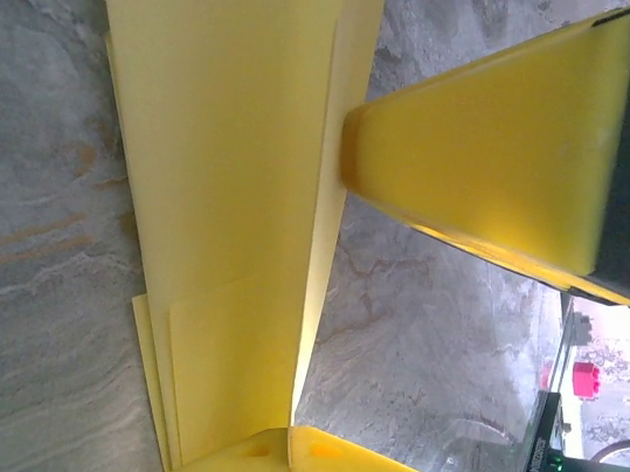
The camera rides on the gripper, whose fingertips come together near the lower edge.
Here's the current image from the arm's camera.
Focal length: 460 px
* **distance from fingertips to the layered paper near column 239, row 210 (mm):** 50
